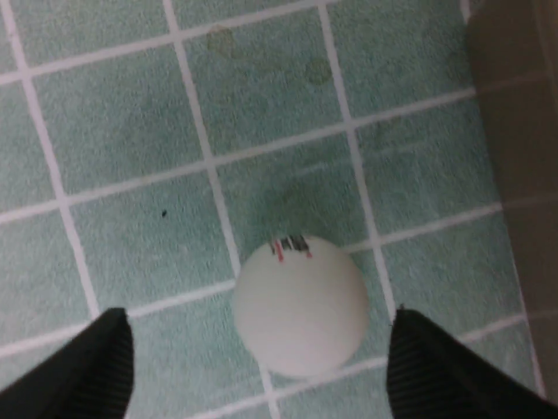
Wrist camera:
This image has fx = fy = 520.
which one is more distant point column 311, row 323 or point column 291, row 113 point column 291, row 113
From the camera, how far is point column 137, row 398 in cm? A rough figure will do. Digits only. 17
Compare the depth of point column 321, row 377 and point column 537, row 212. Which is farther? point column 321, row 377
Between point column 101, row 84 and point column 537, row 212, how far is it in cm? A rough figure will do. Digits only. 13
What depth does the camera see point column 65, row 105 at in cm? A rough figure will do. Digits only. 16
